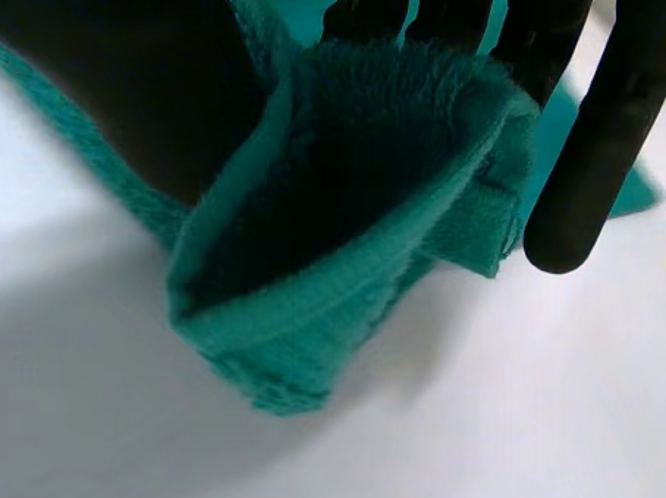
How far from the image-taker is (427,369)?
18.2 cm

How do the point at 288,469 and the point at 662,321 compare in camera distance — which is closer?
the point at 288,469

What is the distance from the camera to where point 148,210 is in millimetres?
161

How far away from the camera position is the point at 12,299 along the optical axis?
13.5 centimetres

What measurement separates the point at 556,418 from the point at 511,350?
28 mm

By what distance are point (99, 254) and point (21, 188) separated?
2.5 cm

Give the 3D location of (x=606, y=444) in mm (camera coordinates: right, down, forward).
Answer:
(100, 72, 203)

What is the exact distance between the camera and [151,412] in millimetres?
135

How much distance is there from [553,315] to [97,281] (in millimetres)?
172

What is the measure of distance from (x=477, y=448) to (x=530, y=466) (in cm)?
2.2

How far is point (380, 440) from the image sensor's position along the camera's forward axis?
0.16 m

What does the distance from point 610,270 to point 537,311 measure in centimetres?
7.4

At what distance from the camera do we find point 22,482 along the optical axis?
11.7 cm

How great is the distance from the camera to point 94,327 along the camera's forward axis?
0.458 feet

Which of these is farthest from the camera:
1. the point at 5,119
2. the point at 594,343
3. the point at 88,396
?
the point at 594,343

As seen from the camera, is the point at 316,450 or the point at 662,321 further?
the point at 662,321

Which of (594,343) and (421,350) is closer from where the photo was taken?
(421,350)

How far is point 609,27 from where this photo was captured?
54.0 cm

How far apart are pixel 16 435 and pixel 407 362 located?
105 mm

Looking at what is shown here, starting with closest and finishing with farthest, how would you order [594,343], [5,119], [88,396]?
[88,396] → [5,119] → [594,343]

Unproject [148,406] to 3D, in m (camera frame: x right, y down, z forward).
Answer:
(-0.042, 0.036, 0.135)

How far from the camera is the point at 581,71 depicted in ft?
1.39

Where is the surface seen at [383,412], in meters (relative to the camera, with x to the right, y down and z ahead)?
(0.015, 0.047, 0.165)
